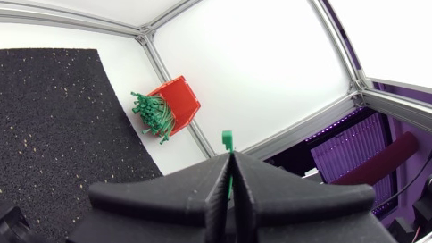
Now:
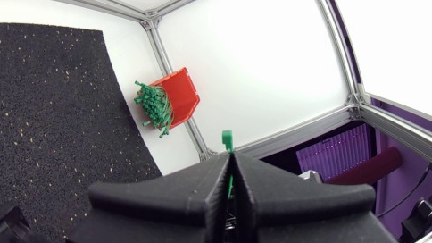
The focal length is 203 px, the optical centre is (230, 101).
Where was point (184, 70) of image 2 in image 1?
[181, 78]
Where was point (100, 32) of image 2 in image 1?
[95, 50]
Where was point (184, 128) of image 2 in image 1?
[189, 134]
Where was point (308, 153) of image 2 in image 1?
[323, 149]
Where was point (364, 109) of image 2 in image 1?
[367, 94]
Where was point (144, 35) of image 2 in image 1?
[140, 49]
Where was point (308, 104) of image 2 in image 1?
[310, 97]
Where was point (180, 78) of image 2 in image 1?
[178, 86]
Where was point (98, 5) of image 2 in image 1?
[91, 26]
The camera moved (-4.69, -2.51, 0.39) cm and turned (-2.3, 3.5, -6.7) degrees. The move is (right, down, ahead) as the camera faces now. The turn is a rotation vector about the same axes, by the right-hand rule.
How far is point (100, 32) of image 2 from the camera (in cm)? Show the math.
In image 1: (95, 50)
Lens distortion: too large to triangulate
Depth ≈ 44.4 cm
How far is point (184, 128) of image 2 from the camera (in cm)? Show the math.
In image 1: (189, 134)
Lens distortion: small
With the camera's turn undone = (189, 134) rotated by (2.3, -3.5, 6.7) degrees = (173, 120)
Parallax in x = 173 - 184 = -11 px
Pixels from centre = 173 - 230 = -57 px
Depth = (focal length · move right - pixels from centre · move ahead) / parallax = (203 · (-4.69) - (-57) · 0.39) / (-11) = (-952.07 - (-22.23)) / (-11) = -929.84 / (-11) = 84.5 cm
